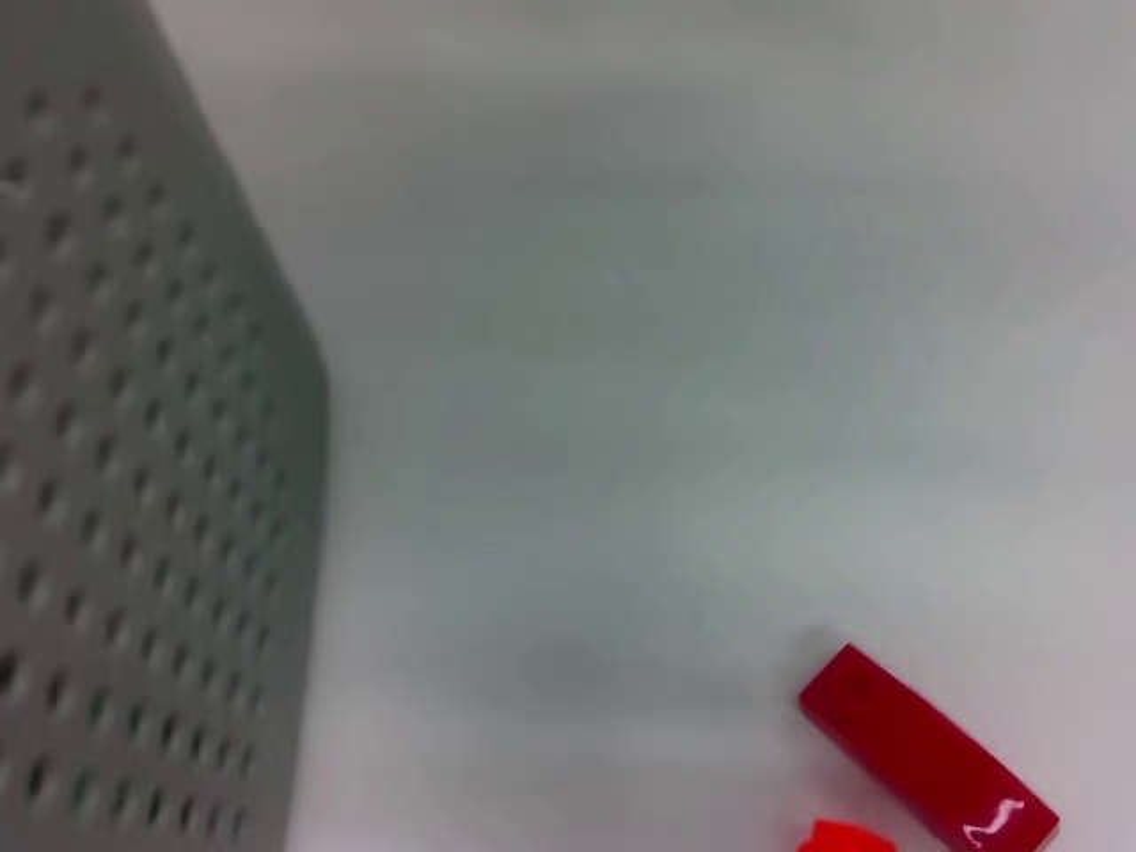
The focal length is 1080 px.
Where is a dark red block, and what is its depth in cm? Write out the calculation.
Pixel: (977, 806)
Edge pixels: (898, 795), (958, 727)
Apparent size = √((958 - 898)² + (795 - 727)²) = 91 px
Actual size ≈ 1.7 cm
Distance from the camera = focal length × actual size / apparent size = 1080 × 1.7 / 91 = 20.2 cm
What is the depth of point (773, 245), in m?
0.263
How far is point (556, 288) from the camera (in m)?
0.265
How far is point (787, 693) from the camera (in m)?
0.219
